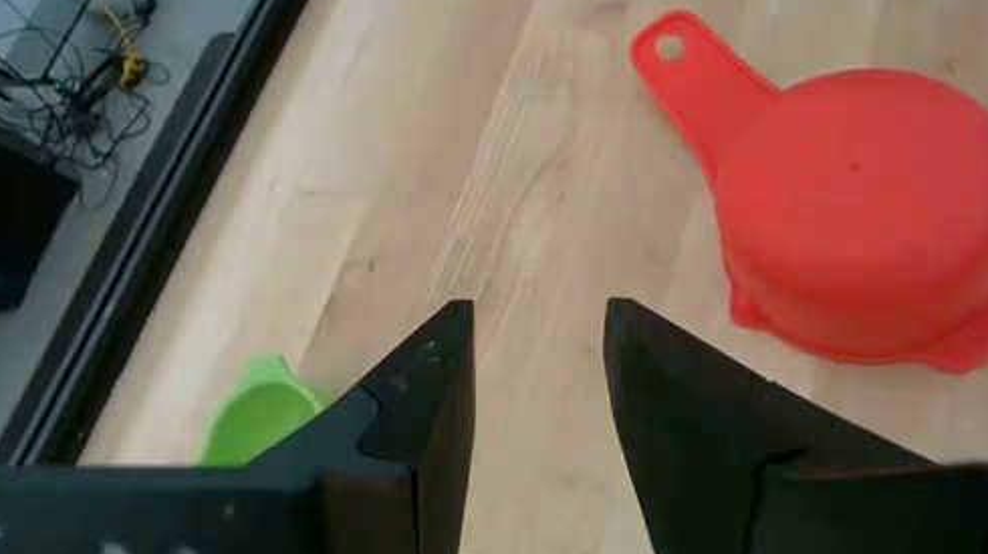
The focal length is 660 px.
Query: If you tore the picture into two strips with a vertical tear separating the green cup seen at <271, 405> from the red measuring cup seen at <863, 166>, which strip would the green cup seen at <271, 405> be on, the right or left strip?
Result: left
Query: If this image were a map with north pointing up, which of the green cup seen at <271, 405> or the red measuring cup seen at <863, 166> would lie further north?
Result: the red measuring cup
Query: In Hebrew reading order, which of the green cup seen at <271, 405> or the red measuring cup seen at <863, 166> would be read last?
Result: the green cup
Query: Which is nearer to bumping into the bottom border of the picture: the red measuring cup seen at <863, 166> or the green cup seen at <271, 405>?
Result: the green cup
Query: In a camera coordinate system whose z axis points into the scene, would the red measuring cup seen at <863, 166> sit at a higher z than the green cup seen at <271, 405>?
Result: no
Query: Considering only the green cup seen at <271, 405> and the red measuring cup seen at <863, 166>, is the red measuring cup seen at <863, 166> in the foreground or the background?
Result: the foreground
